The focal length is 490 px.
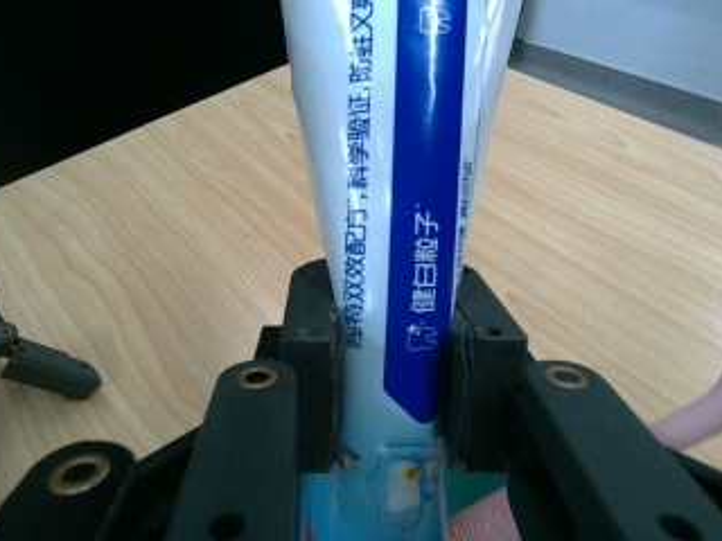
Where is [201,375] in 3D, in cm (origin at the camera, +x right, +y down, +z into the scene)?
(-8.1, 5.3, 24.5)

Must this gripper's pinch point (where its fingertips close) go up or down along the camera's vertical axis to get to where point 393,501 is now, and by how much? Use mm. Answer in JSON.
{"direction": "down", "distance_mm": 32}

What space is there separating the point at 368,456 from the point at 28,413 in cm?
22.7

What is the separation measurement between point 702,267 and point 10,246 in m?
0.424

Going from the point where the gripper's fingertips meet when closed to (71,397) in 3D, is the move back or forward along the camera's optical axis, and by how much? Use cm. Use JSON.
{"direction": "forward", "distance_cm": 11.9}

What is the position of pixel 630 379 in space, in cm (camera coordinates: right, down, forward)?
(12.4, 5.1, 23.1)

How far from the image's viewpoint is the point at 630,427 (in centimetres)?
6.2

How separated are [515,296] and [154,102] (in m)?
0.700

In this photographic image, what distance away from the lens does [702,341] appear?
244 mm

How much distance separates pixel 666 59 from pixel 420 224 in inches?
63.55

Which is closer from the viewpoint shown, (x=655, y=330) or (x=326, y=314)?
(x=326, y=314)

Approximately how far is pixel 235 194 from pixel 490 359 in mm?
291

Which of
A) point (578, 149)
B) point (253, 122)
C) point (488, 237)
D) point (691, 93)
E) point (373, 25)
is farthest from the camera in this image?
point (691, 93)

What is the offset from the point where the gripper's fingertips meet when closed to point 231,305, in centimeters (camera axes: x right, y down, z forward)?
(-7.7, 1.1, 16.1)

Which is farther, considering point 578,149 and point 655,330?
point 578,149

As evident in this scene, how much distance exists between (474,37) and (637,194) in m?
0.290

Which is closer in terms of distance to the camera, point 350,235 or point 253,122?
point 350,235

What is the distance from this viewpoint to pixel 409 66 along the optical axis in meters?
0.072

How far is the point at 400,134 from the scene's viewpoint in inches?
2.91

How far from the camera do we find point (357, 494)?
0.281 ft

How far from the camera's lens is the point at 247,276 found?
28.8 cm

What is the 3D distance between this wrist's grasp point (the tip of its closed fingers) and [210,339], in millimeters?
171

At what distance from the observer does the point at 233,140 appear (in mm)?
385

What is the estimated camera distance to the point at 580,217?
30.5cm

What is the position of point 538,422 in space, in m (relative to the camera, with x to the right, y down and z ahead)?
(0.024, 0.021, 0.067)

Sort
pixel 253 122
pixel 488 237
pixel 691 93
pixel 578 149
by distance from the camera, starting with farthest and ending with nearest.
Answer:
pixel 691 93 > pixel 253 122 > pixel 578 149 > pixel 488 237

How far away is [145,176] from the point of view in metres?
0.360
